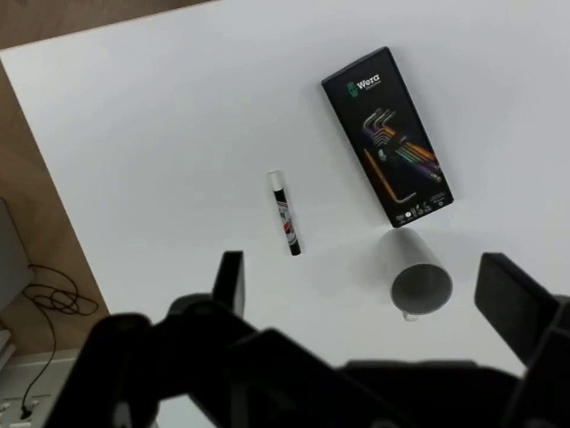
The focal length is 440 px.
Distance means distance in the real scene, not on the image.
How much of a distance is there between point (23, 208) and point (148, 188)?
1.064m

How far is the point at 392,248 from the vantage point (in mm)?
653

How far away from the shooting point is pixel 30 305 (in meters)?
1.653

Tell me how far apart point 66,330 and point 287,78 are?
1519 millimetres

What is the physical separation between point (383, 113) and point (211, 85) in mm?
246

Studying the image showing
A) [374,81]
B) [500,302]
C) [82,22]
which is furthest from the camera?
[82,22]

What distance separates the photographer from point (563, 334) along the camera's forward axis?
9.7 cm

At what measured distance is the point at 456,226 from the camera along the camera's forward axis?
2.300 ft

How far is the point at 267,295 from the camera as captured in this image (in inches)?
29.96

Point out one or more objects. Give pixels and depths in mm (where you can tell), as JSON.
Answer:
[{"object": "light-grey mug", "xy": [411, 261], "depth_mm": 581}, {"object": "tangled dark cable", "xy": [47, 303]}, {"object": "flat black Wera box", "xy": [388, 138], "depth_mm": 612}, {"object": "marker", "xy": [285, 214], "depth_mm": 695}]

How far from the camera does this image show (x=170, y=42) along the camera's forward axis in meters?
0.601

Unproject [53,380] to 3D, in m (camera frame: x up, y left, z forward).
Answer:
(-0.623, 0.866, 1.618)

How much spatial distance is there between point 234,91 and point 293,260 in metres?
0.289

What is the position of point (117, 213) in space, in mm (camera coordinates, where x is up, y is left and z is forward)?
(0, 273, 706)

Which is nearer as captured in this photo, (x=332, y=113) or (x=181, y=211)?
(x=332, y=113)

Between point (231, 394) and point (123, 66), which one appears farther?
point (123, 66)

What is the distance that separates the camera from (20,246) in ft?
5.057

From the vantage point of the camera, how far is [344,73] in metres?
0.581
